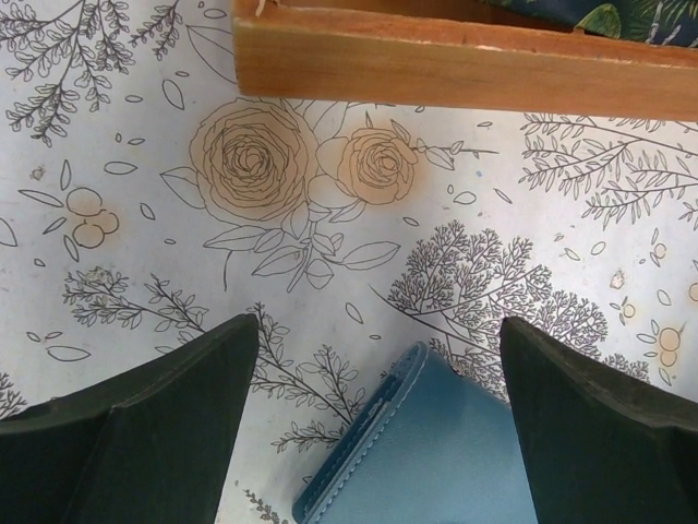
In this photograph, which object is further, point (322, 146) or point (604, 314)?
point (604, 314)

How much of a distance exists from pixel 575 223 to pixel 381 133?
82 millimetres

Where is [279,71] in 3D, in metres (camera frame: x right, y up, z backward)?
(-0.018, 0.051, -0.129)

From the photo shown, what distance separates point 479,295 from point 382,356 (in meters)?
0.042

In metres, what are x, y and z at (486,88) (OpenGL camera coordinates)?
(0.043, 0.054, -0.143)

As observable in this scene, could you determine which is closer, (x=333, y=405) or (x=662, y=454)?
(x=662, y=454)

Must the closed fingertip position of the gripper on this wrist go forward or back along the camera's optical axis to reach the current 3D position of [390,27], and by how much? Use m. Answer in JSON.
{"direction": "back", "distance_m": 0.040}

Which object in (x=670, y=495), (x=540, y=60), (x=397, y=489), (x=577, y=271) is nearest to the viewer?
(x=670, y=495)

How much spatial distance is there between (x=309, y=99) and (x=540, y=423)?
0.118 m

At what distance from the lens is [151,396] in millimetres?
86

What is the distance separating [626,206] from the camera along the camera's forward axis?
0.582ft

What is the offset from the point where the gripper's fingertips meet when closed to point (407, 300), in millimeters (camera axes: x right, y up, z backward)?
(11, 7, -14)

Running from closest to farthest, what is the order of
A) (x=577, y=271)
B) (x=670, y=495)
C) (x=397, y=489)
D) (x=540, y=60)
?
(x=670, y=495) < (x=540, y=60) < (x=397, y=489) < (x=577, y=271)

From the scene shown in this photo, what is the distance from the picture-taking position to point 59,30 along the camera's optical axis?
14.2 cm

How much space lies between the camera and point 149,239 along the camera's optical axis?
0.485 feet

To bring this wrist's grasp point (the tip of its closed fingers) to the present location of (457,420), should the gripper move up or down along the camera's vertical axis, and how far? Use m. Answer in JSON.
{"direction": "down", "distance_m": 0.031}

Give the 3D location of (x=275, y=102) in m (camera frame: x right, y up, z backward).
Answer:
(-0.023, 0.051, -0.153)

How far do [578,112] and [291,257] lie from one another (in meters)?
0.118

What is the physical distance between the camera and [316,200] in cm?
15.6

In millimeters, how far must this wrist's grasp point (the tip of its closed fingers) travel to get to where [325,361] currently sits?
24

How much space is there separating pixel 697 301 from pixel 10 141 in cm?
25.2

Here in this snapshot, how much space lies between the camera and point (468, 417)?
0.491 ft

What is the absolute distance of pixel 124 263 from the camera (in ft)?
0.482

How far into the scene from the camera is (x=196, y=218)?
5.90 inches

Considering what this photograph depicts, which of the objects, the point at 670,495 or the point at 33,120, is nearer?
the point at 670,495

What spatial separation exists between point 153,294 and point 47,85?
0.219 ft

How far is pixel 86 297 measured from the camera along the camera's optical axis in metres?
0.145
